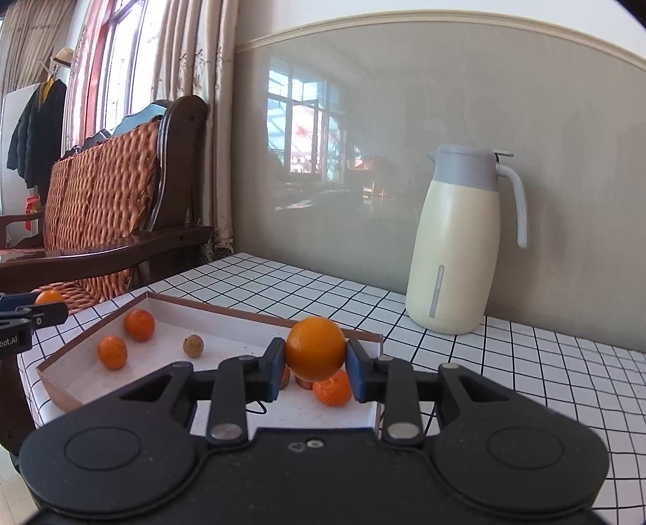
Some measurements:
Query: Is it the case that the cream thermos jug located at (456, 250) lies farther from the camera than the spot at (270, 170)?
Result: no
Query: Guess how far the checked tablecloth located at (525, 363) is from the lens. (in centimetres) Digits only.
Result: 33.7
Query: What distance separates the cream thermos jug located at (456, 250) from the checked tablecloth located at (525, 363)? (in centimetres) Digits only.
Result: 19.4
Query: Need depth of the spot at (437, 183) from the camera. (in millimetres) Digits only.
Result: 389
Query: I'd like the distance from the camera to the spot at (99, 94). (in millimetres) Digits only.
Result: 1361
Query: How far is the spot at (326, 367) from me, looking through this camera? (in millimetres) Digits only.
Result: 133
